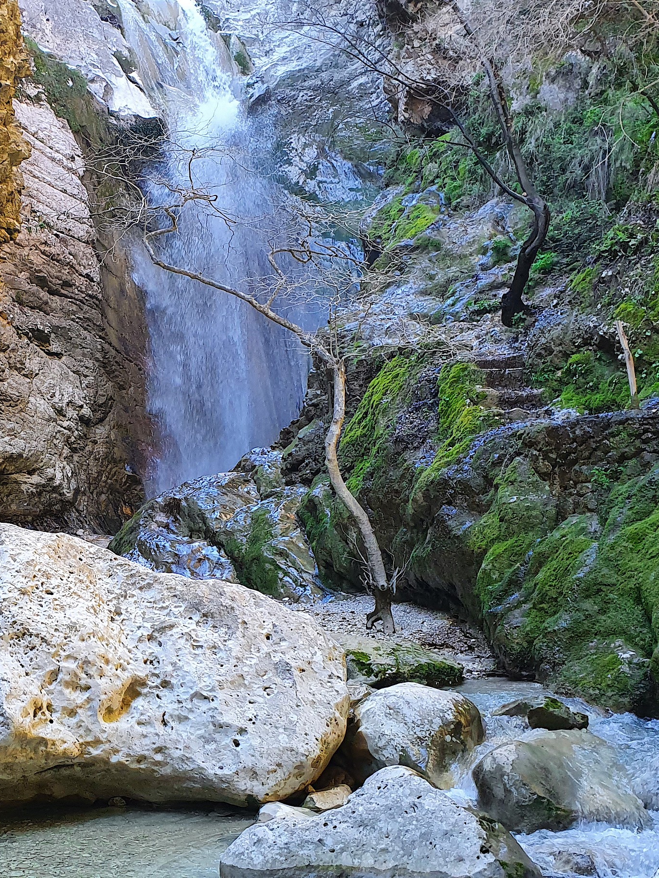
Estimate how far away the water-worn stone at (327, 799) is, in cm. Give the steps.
Edge pixels: (302, 805), (351, 793)
Real size ≈ 27.7 cm
Size in pixels = √((351 - 302)² + (805 - 793)²) = 50 px
Focal length ≈ 740 px
Depth = focal length × real size / size in pixels = 740 × 27.7 / 50 = 410.0 cm
